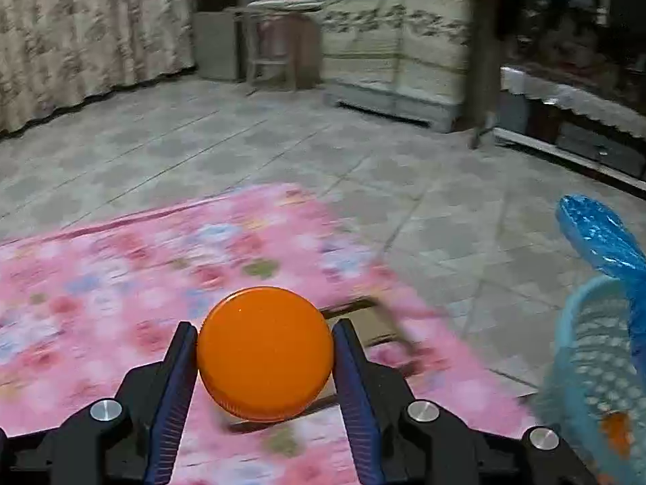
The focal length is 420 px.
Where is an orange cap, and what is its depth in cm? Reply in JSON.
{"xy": [264, 352], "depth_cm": 10.8}
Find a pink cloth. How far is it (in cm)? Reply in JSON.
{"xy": [47, 342], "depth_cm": 29.5}
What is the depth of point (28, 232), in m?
1.261
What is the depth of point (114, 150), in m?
1.791
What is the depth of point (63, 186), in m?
1.520
